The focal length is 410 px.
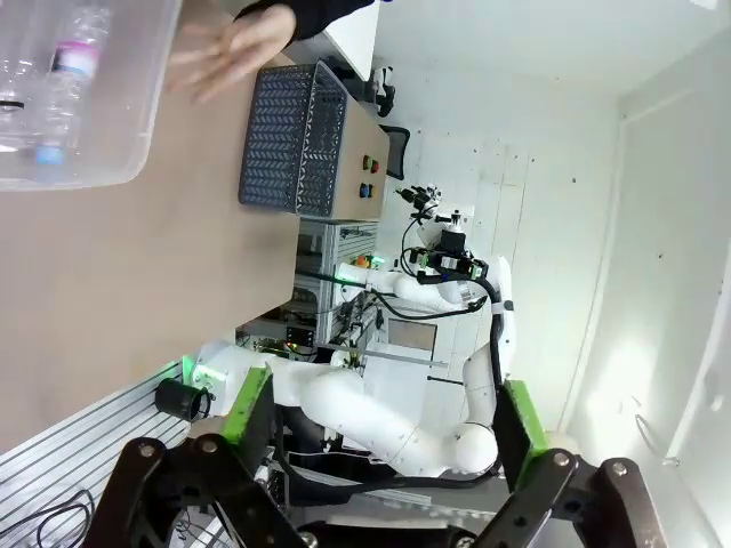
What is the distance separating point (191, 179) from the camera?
614 millimetres

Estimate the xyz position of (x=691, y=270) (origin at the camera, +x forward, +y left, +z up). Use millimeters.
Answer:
(1707, -1721, 53)

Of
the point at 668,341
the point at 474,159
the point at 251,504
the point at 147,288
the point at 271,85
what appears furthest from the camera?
the point at 474,159

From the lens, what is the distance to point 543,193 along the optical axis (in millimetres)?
2806

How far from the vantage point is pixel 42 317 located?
370 millimetres

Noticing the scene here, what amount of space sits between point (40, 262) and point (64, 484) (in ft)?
1.45

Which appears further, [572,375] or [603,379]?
[572,375]

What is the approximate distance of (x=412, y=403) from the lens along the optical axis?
2.19 metres

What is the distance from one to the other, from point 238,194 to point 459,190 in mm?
2445

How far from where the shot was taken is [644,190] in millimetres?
2288

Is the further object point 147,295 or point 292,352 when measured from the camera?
point 292,352

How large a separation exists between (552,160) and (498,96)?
62.4 cm

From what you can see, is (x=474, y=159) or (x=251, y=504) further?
(x=474, y=159)

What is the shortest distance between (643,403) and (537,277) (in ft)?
4.05

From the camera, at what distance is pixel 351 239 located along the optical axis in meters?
2.36

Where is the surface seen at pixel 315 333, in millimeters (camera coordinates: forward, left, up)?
(2008, 242, -264)

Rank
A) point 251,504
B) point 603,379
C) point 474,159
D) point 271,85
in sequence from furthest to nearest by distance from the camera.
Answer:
1. point 474,159
2. point 603,379
3. point 271,85
4. point 251,504

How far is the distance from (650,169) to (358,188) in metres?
1.93

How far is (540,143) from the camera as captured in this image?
276.2 cm

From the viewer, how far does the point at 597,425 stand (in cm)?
246.2

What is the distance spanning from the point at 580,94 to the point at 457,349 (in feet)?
7.23

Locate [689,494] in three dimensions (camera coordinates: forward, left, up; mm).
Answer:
(1347, -1558, -1034)

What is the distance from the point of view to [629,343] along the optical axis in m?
2.27
